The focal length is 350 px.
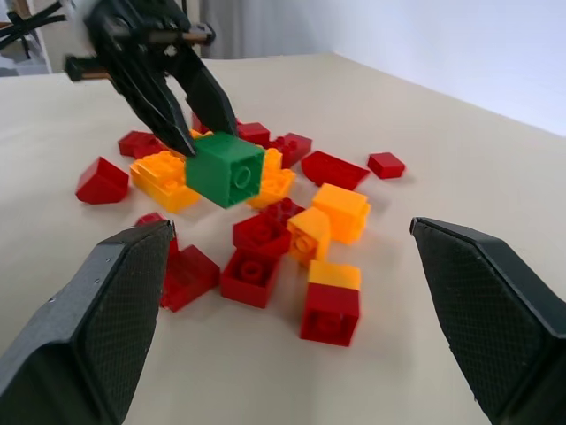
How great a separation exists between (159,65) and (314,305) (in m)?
0.181

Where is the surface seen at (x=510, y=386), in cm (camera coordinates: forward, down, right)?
(6.3, 3.2, 4.3)

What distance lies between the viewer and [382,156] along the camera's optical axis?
37.7 centimetres

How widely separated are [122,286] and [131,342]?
13 millimetres

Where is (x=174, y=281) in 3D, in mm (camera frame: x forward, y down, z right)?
(210, 42, -62)

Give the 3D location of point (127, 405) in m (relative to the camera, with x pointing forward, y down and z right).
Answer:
(0.070, 0.040, -0.030)

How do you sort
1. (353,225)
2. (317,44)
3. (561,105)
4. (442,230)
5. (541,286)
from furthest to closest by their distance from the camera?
(317,44), (561,105), (353,225), (442,230), (541,286)

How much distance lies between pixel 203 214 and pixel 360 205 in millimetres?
126

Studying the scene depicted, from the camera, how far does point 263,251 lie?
22.8 centimetres

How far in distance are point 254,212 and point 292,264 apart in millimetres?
65

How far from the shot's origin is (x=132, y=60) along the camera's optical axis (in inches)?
7.62

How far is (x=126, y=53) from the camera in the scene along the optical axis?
0.634ft

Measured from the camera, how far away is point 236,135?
24.3cm

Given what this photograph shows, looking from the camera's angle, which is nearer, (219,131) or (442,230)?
(442,230)

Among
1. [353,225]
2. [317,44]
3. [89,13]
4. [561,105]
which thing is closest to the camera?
[89,13]

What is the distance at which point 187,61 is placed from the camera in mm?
238

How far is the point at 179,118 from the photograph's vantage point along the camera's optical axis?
0.199 m

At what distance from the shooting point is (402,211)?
318 mm

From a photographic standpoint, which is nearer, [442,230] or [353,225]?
[442,230]

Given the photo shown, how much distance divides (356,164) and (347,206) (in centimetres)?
13.9

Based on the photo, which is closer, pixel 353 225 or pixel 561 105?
pixel 353 225

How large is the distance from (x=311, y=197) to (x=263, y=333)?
153mm

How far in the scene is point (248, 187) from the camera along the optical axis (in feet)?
0.762
